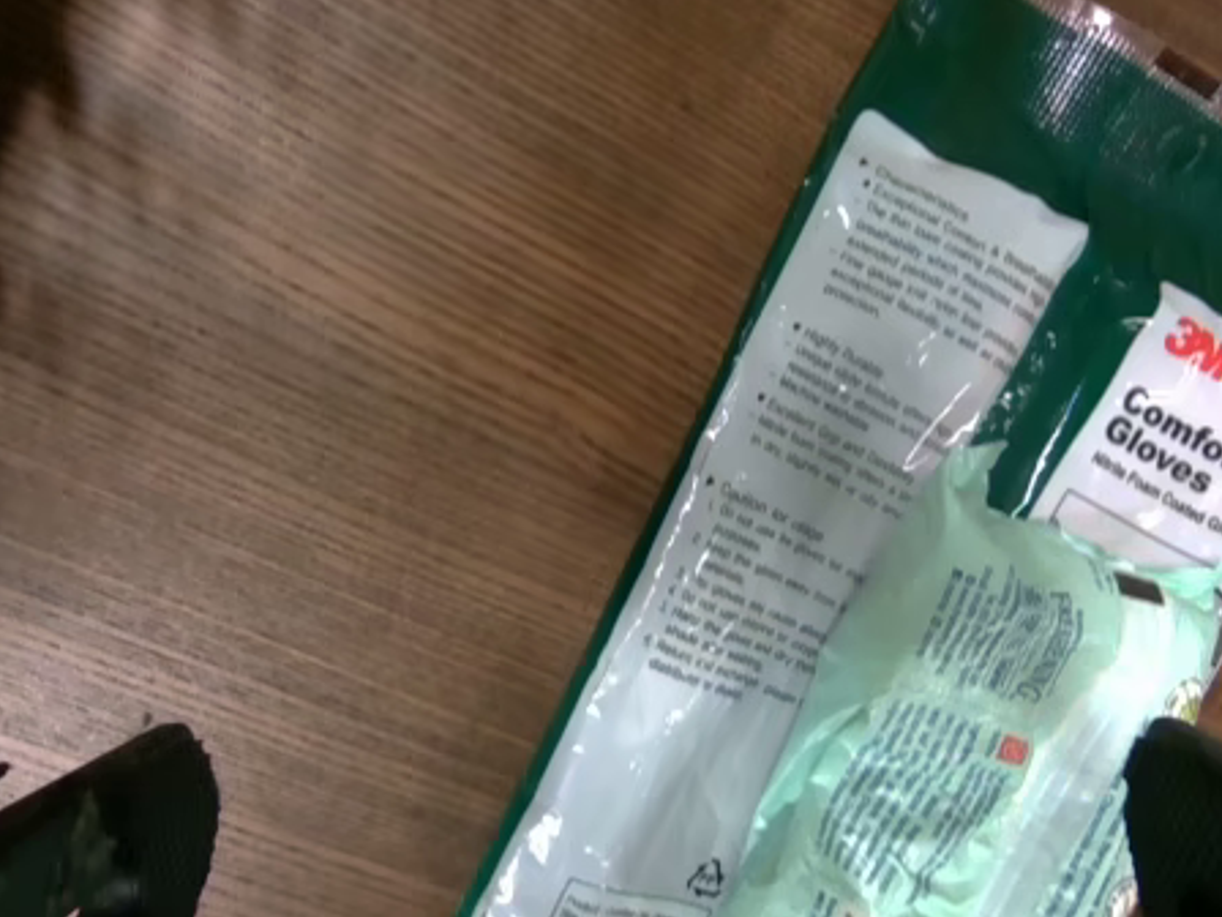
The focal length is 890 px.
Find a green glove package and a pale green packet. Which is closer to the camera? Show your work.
Green glove package: pixel (1076, 282), depth ≈ 17.9 cm
Pale green packet: pixel (1010, 653), depth ≈ 15.1 cm
Compare the depths: 15.1 < 17.9
Closer to the camera: pale green packet
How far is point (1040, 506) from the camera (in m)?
0.181
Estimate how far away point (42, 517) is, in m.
0.166
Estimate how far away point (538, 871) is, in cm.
18.4
